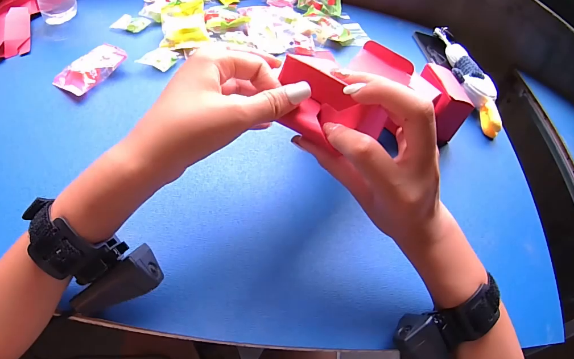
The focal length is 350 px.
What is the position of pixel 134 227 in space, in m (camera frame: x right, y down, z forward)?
(-0.130, 0.041, 0.281)

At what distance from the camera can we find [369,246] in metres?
0.325

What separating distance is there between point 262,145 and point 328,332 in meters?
0.195

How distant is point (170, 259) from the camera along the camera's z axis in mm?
273

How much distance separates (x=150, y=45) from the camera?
44.0 centimetres

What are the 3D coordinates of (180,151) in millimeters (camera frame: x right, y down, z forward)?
(-59, -16, 189)

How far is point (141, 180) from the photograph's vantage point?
18.6 cm

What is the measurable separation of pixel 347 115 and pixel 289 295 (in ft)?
0.496

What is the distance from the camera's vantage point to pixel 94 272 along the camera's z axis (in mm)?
204

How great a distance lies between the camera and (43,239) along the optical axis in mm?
169

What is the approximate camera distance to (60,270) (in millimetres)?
178

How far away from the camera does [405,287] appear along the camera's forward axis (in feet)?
1.010

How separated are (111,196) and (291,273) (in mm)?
167

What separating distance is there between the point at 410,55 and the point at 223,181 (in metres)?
0.421

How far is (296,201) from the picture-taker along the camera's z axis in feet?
1.093

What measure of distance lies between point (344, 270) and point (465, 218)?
18.0 centimetres

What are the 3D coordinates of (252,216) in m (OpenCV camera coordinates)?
(-0.031, 0.033, 0.315)
